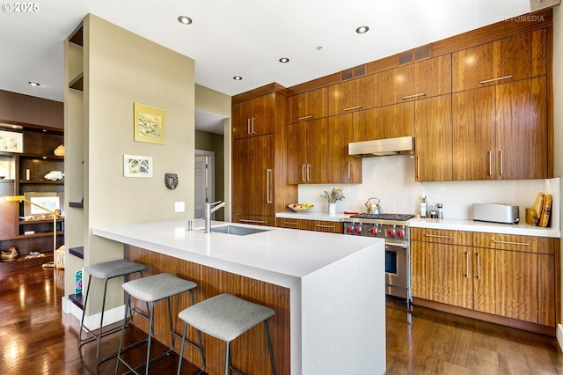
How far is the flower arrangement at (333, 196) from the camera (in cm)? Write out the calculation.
Opposite edges: (322, 197), (342, 189)
Actual size ≈ 30.9 cm
Size in pixels = √((342 − 322)² + (197 − 189)²) = 22 px
Focal length ≈ 280 px
Distance from the camera = focal length × actual size / size in pixels = 280 × 30.9 / 22 = 393.3 cm
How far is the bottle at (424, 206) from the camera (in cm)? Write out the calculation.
Opposite edges: (423, 195), (423, 217)
Actual size ≈ 26.1 cm
Size in pixels = 217 − 195 = 22 px
Distance from the camera = focal length × actual size / size in pixels = 280 × 26.1 / 22 = 332.2 cm
